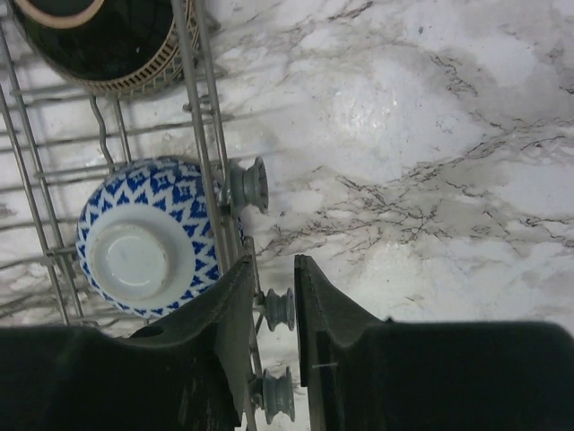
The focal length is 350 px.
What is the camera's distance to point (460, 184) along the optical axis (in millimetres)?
258

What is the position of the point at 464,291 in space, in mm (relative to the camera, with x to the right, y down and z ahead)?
(139, 58, 278)

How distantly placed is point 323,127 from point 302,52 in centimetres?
5.3

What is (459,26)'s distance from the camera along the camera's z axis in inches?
9.21

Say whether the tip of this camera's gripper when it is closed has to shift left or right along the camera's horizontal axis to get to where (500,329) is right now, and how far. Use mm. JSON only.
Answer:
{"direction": "right", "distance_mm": 26}

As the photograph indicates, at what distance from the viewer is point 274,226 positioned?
0.890ft

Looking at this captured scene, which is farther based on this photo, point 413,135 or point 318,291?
point 413,135

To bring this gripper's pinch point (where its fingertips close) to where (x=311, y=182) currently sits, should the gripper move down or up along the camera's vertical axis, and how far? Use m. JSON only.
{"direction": "up", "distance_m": 0.046}

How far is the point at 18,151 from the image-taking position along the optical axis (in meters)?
0.262

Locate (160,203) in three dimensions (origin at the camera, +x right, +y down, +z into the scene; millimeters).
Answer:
(-78, -9, 211)

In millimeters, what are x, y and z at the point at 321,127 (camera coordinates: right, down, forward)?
(23, -65, 253)

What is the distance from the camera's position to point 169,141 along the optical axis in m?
0.257

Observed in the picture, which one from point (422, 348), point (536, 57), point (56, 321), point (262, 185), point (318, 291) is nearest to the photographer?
point (422, 348)

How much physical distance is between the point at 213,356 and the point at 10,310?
0.322 meters

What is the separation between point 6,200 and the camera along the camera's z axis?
0.900 ft

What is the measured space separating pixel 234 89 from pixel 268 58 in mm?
32

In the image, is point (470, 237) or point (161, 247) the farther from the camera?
point (470, 237)

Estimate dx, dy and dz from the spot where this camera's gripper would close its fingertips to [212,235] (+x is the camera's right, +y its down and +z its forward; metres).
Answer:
(-0.043, -0.008, 0.072)

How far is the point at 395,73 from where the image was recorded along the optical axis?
24.2cm

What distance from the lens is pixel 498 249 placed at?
26.9 cm

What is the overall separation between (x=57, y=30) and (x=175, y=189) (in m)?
0.100

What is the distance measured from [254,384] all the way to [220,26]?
229 millimetres

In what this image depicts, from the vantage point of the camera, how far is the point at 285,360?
0.979ft

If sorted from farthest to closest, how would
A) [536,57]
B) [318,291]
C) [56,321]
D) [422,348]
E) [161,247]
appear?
1. [56,321]
2. [536,57]
3. [161,247]
4. [318,291]
5. [422,348]

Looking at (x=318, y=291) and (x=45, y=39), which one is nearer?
(x=318, y=291)

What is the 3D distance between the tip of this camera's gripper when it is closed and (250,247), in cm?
12.5

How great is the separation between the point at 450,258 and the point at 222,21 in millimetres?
240
